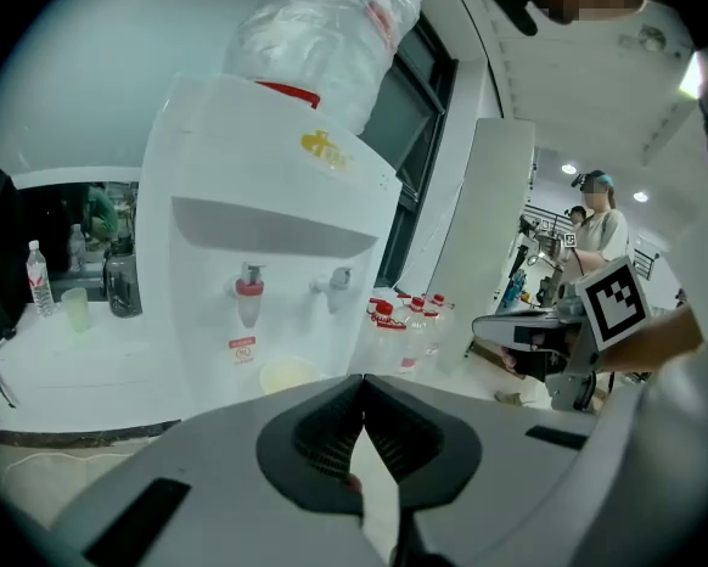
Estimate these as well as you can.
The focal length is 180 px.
<question>Tell me the distance from the camera to the point at column 293, row 134.</question>
<answer>~0.132 meters</answer>
<question>Work out how far the point at column 262, row 329 is from the camera's viewpoint.</question>
<answer>~0.228 meters</answer>
<question>Give me the range from the camera to the point at column 464, row 153.</question>
<answer>~1.040 meters</answer>
